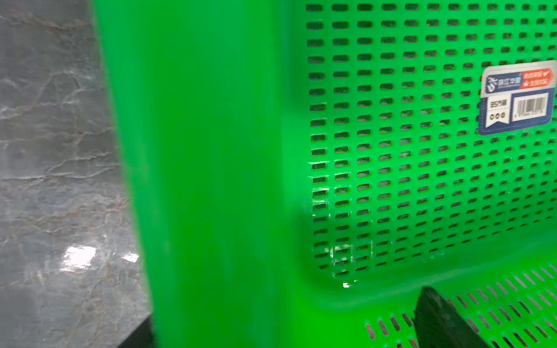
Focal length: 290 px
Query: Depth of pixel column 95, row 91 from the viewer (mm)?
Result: 113 mm
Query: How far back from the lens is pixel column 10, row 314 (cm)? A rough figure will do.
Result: 13 cm
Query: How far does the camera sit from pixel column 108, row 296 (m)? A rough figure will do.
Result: 0.14 m
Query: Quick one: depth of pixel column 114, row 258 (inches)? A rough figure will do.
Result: 5 in
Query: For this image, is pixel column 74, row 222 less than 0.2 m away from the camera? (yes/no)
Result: yes
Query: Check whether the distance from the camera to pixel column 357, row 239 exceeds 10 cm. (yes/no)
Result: yes
